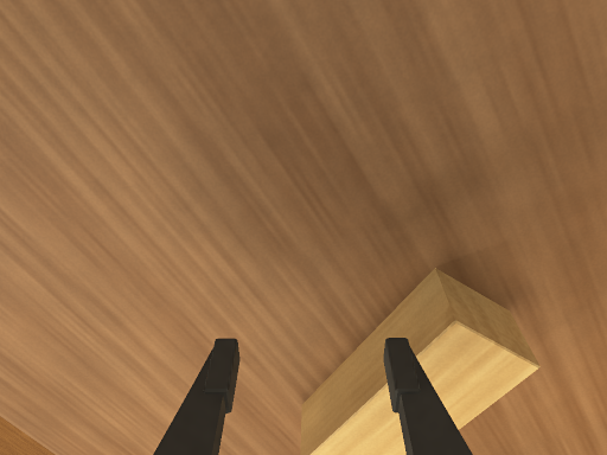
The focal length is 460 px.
Which one is less deep in the scene, pixel (249, 11) or the block seen at (451, 352)?
pixel (249, 11)
Which is further into the scene, pixel (296, 100) or pixel (605, 448)?
pixel (605, 448)
What's the depth of pixel (295, 360) in this frame? A rough figure will do.
around 17 centimeters
Not the pixel distance, the real one: how far is pixel (605, 448) from the block seen at (451, 352)? A rough figure will do.
around 12 centimeters
How far is pixel (589, 408) from where the picture was taken? A rough figure will do.
around 18 centimeters
What distance separates pixel (351, 325) from the camera? A rough figure will do.
around 16 centimeters
How far do you reckon pixel (249, 11) is from pixel (351, 325)? A rough figure will do.
around 10 centimeters
I need to know if pixel (23, 437) is closer than 79 centimeters to the camera.
no
